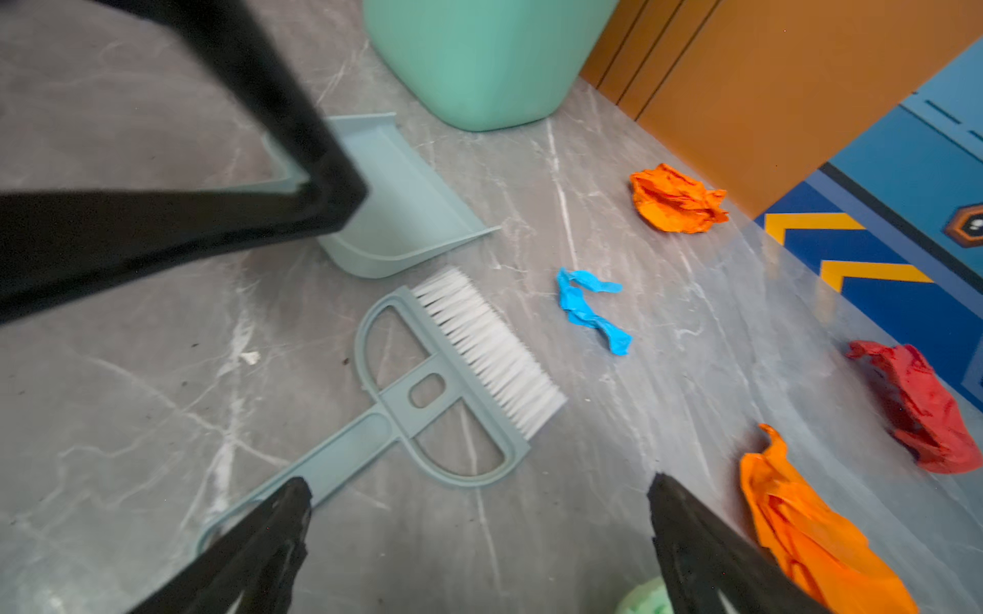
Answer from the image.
Q1. Using pixel coordinates with the origin at the top-left corner, does the orange scrap at <820, 551> have a smaller x value than the dustpan at <414, 220>?
A1. no

Q2. Which way should the orange scrap at <820, 551> slide to get farther from the centre of the photo, left or right?
A2. right

Q3. Swiping the dustpan at <414, 220> away from the gripper: left or right, from the camera's view?
A3. left

